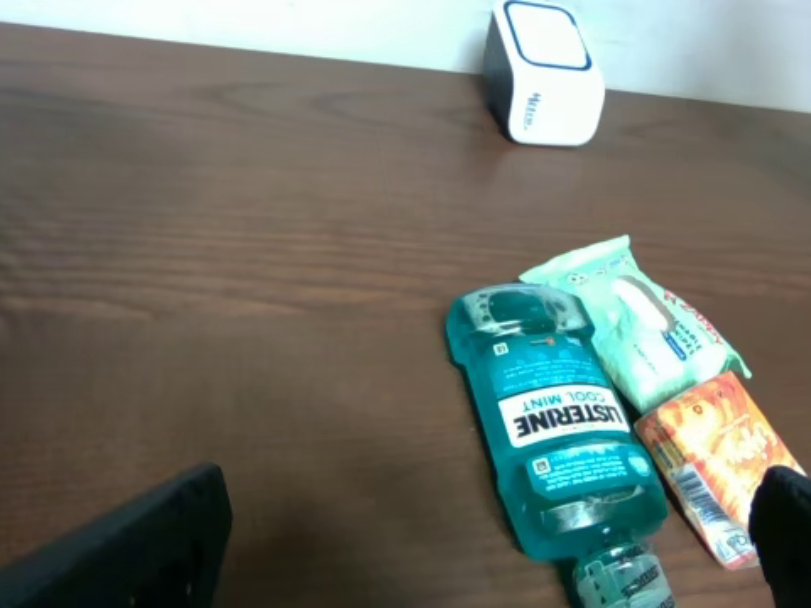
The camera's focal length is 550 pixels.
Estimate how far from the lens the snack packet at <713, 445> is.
23.7 centimetres
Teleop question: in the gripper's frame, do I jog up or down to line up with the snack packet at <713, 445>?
down
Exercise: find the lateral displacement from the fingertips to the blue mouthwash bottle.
3.6 centimetres to the right
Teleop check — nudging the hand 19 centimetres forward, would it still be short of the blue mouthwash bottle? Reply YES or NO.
NO
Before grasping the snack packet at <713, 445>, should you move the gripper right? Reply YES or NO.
YES
